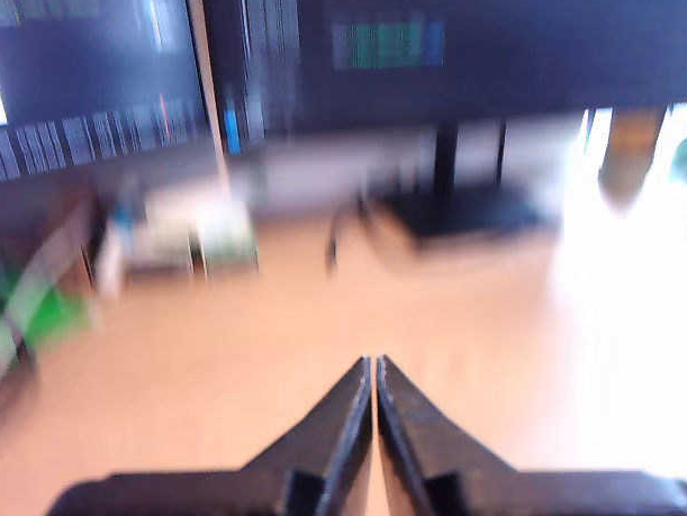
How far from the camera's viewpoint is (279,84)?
45.1 cm

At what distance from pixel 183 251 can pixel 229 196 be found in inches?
2.82

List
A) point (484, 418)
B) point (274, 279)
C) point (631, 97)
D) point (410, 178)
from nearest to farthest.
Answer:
point (484, 418) → point (274, 279) → point (631, 97) → point (410, 178)

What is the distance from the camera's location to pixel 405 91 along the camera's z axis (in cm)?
48.4

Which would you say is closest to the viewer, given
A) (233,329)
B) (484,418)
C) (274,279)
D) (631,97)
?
(484,418)

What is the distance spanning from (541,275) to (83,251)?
0.408 m

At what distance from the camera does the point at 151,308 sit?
1.355 ft

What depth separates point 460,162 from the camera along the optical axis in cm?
67.5

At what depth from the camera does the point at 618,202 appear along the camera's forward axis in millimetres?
600

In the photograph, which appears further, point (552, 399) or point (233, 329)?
point (233, 329)

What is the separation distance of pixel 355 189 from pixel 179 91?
25.0cm

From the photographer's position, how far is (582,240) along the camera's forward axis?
51.9cm

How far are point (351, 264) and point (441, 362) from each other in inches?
5.90

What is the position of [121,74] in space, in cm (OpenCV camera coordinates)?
(-18.3, -15.1, 42.8)

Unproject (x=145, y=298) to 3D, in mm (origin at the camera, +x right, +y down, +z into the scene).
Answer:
(-164, 34, 426)

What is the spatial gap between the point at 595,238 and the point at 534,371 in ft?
0.780

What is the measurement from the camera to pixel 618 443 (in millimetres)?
294

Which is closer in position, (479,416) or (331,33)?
(479,416)

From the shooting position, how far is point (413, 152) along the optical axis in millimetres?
643

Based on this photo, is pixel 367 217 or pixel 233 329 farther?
pixel 367 217

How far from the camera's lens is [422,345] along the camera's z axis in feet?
1.222

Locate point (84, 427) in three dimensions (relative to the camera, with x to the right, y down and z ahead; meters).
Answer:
(-0.154, 0.101, 0.307)

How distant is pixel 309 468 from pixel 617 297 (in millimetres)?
421
